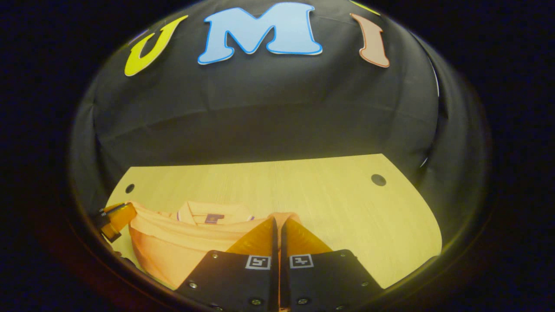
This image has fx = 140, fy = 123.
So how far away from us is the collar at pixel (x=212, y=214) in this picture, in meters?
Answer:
That's 0.239 meters.
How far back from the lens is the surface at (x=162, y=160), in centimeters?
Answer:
40.0 centimeters from the camera.
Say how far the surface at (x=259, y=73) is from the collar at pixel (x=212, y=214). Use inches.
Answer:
About 15.4 inches apart.
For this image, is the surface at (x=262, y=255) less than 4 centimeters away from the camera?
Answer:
no
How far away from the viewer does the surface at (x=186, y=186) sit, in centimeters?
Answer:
That's 31.1 centimeters.
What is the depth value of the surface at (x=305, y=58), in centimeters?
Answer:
The camera is 26.5 centimeters from the surface at (x=305, y=58).
